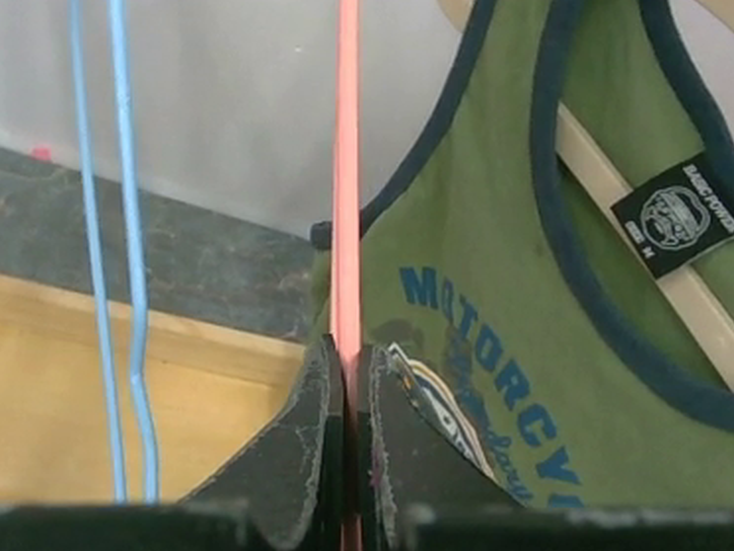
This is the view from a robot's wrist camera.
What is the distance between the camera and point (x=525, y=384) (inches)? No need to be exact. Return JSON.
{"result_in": 16}
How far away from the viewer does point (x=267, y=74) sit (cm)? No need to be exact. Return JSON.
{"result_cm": 63}
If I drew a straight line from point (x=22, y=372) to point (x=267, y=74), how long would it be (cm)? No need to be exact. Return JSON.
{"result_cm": 30}
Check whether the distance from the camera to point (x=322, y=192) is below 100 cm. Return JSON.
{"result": true}
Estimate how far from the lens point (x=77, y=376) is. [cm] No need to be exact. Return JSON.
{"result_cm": 60}
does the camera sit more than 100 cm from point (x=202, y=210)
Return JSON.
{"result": false}
